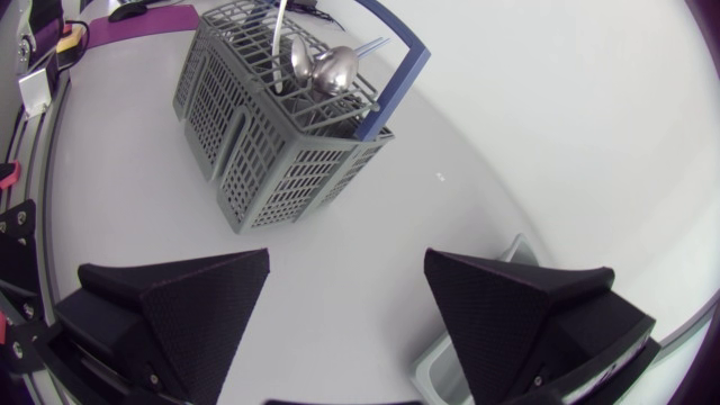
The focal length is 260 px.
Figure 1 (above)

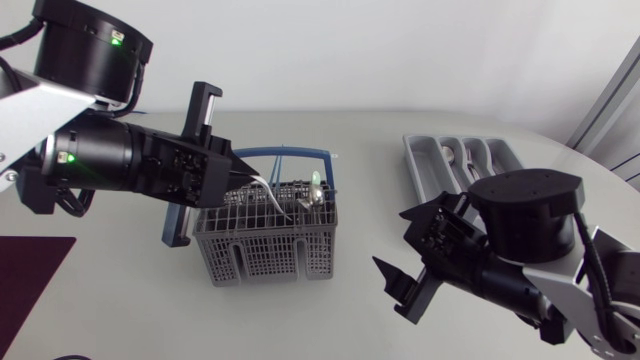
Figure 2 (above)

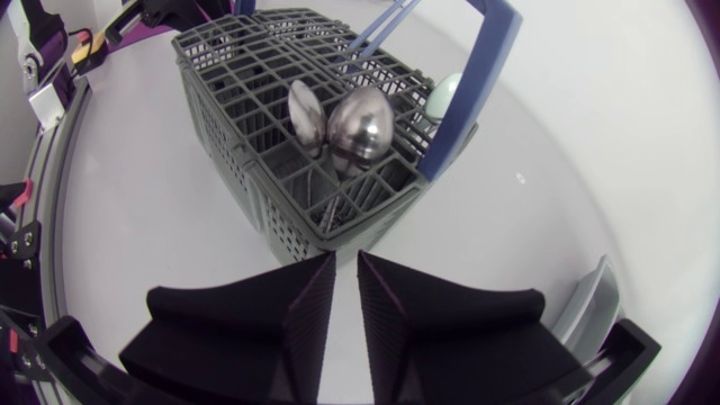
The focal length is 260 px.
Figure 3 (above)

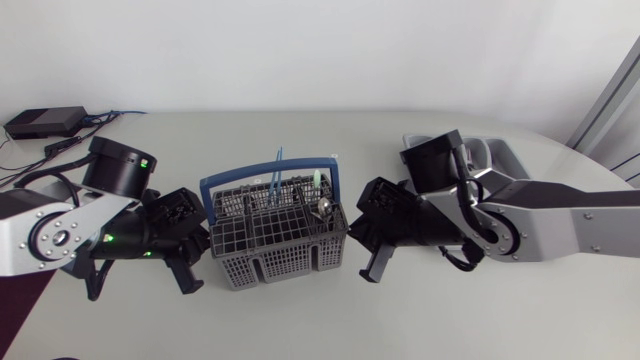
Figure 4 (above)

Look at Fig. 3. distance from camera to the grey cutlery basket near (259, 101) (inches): 5.2
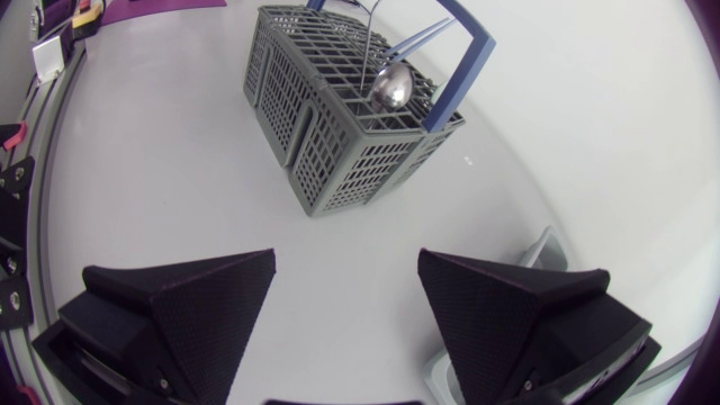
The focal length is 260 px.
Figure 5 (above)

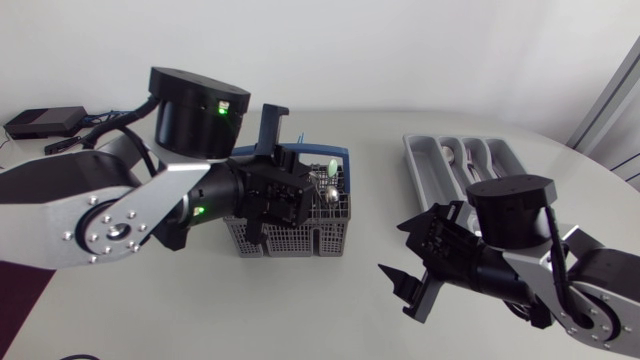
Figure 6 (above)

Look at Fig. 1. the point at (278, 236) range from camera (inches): 10.4
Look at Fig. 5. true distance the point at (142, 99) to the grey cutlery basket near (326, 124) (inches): 10.2
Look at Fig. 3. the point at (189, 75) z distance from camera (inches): 5.5
